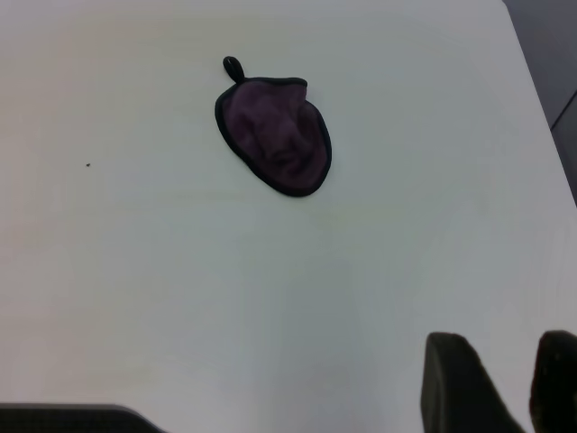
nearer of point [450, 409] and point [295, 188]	point [450, 409]
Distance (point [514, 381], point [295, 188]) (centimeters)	27.4
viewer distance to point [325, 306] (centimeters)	51.5
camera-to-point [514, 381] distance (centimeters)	49.3
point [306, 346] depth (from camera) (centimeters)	49.3
